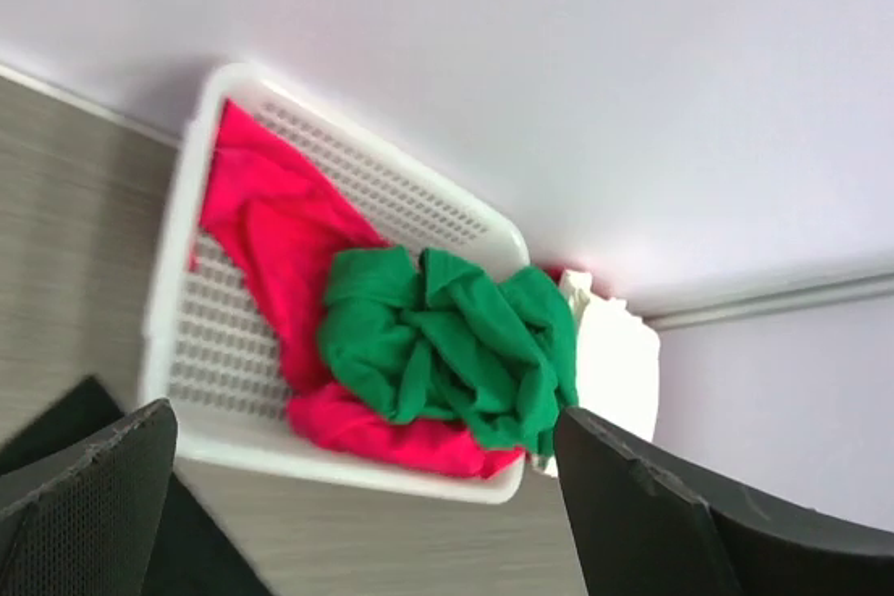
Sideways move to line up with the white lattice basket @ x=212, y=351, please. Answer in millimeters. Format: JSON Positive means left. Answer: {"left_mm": 123}
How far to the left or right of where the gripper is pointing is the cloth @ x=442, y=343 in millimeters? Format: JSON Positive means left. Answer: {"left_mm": -49}
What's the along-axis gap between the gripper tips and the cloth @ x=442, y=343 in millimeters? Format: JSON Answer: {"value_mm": 227}
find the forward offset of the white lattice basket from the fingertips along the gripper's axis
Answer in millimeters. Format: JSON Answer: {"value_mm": 215}
